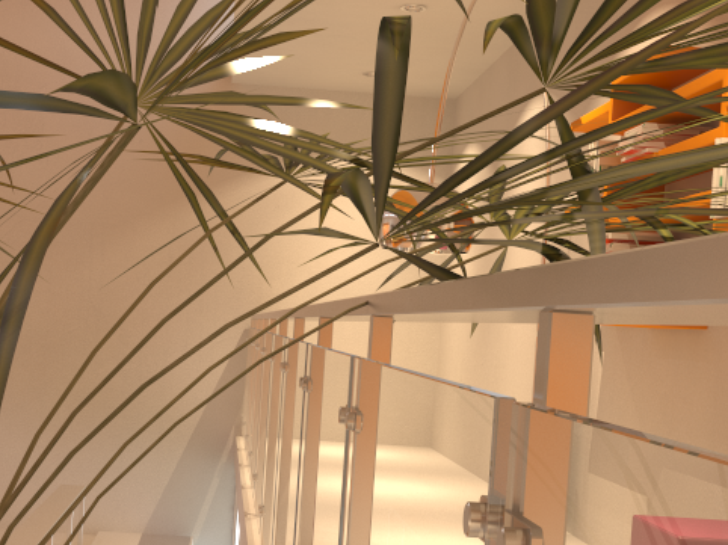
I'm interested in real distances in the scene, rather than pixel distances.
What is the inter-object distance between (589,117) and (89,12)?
5456 mm

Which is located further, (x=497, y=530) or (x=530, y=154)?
(x=530, y=154)

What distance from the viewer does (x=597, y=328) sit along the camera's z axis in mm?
1909

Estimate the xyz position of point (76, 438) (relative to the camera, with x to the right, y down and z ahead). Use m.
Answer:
(-2.12, 1.22, 9.72)

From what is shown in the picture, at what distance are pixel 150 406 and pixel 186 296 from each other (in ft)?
2.82

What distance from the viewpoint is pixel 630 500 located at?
588mm

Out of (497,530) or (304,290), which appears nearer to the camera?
(497,530)

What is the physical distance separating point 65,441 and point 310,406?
7.45m

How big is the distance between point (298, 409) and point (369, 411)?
4.65 feet

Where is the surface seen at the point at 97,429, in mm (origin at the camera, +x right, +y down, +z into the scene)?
(-329, 194, 1627)

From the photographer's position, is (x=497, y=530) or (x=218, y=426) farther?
(x=218, y=426)

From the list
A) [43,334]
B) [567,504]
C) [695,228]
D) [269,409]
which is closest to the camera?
[567,504]

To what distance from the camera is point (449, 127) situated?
397 inches

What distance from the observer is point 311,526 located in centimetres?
238

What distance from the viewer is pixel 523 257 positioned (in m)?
7.41

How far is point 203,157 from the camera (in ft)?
8.62

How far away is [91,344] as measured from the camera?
32.0 feet

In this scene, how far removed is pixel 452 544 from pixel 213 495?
900 cm

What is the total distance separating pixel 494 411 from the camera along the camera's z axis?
89 centimetres

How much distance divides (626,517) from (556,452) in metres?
0.13

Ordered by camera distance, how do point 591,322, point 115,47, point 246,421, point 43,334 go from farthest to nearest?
point 43,334 > point 246,421 > point 115,47 > point 591,322

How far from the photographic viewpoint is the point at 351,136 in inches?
394

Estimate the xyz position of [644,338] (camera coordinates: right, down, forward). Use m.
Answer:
(1.07, 0.26, 5.21)
